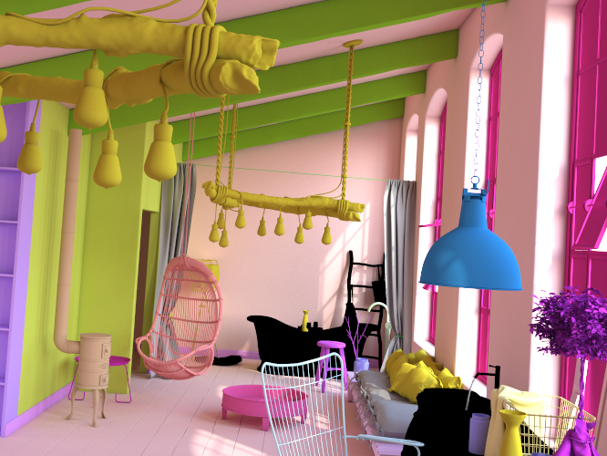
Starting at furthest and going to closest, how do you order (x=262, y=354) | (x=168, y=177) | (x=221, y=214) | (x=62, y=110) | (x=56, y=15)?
(x=262, y=354)
(x=221, y=214)
(x=62, y=110)
(x=56, y=15)
(x=168, y=177)

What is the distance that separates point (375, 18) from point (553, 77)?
155 cm

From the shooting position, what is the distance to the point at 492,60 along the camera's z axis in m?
7.54

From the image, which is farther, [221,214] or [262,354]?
[262,354]

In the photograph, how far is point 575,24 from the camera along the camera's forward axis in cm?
534

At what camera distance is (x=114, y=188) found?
9203 mm

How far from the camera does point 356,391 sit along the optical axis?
867cm

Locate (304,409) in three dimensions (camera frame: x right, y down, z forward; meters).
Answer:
(0.01, 1.81, 8.21)

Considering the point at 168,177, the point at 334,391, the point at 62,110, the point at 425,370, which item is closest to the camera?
the point at 168,177

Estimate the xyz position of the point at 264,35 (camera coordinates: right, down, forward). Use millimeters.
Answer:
(-302, -1506, 6248)

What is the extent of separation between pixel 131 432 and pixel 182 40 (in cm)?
589

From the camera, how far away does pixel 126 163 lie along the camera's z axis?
9.21 m

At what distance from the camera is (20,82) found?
10.4 feet

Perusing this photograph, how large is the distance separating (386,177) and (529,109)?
6.90 m

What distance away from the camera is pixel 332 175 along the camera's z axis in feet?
41.0

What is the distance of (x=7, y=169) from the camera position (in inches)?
276

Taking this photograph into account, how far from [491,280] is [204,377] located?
281 inches

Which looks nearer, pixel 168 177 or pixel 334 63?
pixel 168 177

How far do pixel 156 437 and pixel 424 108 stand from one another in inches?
212

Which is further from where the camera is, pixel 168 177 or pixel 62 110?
pixel 62 110

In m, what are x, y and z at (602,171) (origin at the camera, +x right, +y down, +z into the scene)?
(1.94, -0.37, 5.35)

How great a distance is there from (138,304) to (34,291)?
4.95m

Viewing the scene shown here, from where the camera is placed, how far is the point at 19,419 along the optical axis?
7327 mm
